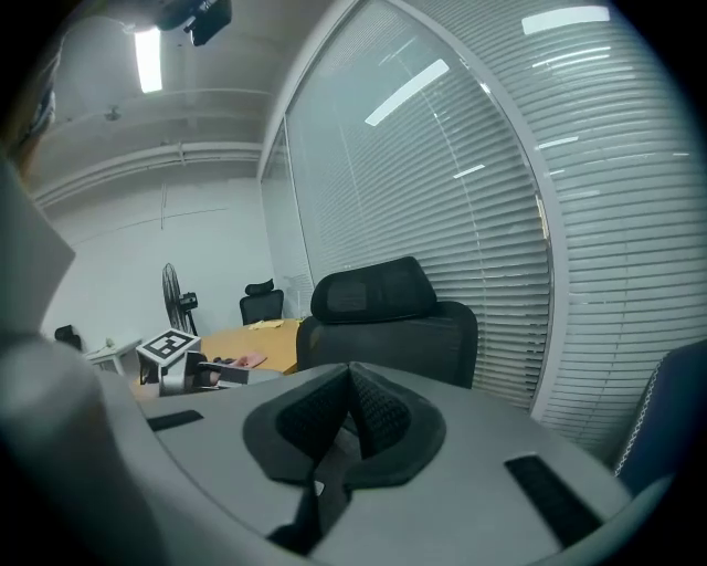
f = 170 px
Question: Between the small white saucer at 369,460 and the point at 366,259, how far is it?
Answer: I can't tell, because I don't see any small white saucer.

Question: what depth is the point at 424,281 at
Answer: ~0.363 meters

